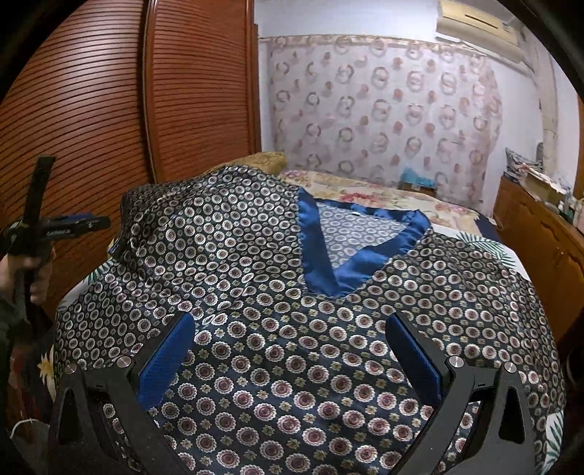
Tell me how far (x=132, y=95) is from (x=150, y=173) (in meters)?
0.368

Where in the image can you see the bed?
[471,234]

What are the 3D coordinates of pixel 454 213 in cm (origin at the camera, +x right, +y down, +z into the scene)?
(93.3, -21.3, 112.1)

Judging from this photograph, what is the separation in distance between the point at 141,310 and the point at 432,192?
6.712 feet

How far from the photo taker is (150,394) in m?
0.062

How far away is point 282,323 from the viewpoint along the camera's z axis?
0.224 m

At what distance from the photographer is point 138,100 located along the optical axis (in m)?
0.649

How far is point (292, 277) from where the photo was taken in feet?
0.931

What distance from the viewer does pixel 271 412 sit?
5.69 inches

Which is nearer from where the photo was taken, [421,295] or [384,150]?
[421,295]

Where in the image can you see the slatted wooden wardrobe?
(110, 128)

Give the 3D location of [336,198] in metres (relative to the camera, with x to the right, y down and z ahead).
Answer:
(0.234, -0.283, 1.255)

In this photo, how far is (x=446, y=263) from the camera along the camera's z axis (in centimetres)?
29.2

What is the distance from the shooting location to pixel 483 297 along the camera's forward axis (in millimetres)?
228

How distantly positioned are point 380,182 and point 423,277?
1.981m

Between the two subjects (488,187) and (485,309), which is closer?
(485,309)

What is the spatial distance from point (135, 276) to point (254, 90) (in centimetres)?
142.6

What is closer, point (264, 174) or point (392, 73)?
point (264, 174)

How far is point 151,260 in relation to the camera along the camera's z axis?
0.274 meters
